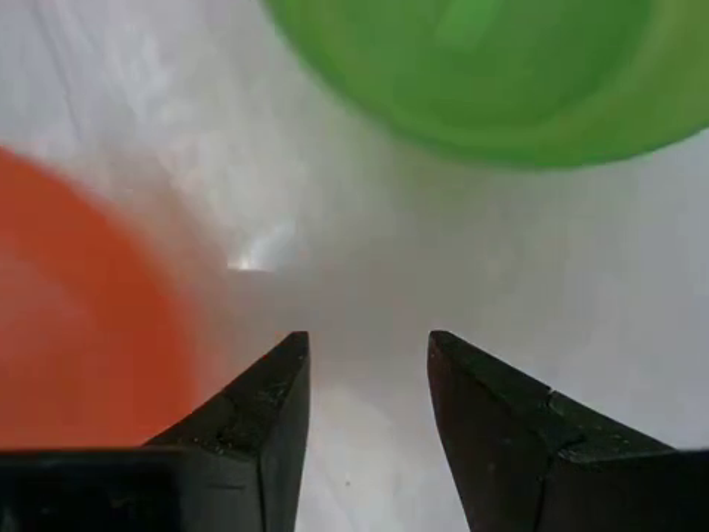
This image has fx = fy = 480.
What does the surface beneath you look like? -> A pale, whitish, slightly shiny surface
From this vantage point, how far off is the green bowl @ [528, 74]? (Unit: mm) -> It's about 131 mm away.
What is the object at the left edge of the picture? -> A blurry, rounded orange-red object, perhaps a bowl or plate
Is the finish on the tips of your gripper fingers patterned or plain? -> Plain black, with some small specks
